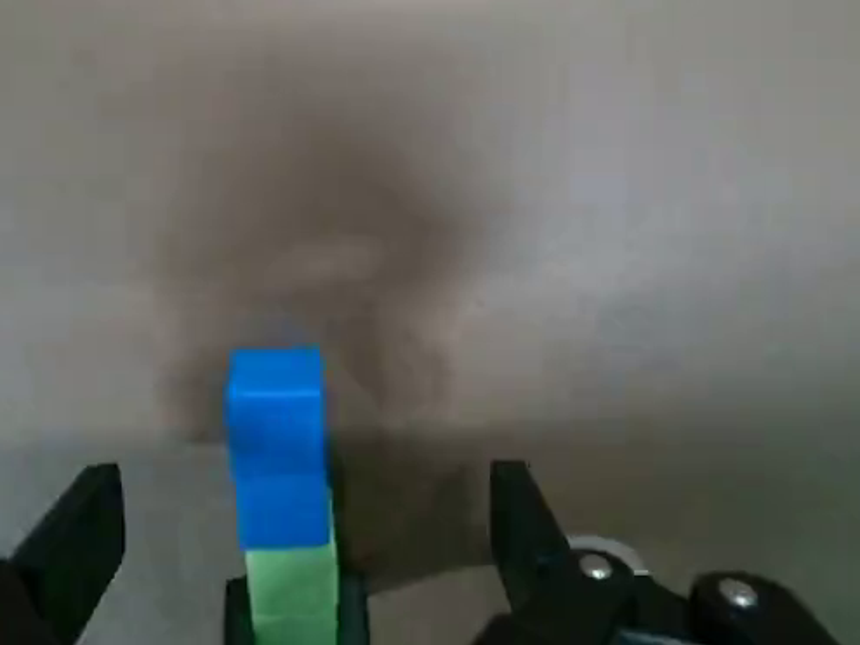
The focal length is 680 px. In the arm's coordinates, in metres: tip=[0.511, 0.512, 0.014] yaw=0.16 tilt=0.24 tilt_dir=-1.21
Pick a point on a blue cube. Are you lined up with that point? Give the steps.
Blue cube: at (273, 423)
Spot straight below the gripper: (312, 469)
Offset right in the image ≈ -0.007 m
Offset up in the image ≈ 0.027 m
Image right, in the arm's axes = (cos(yaw), sin(yaw)) = (cos(0.16), sin(0.16)) = (0.987, 0.159)
Image up, in the arm's axes = (-sin(yaw), cos(yaw)) = (-0.159, 0.987)
Move = offset right · image right + offset up · image up = -0.007 · (0.987, 0.159) + 0.027 · (-0.159, 0.987) = (-0.011, 0.026) m
Goal = tip + move = (0.511, 0.512) + (-0.011, 0.026) = (0.500, 0.538) m
Distance to move = √((-0.011)² + 0.026²) = 0.028 m
Lined up (within 0.02 m)? 0.028 ≥ 0.02, so no
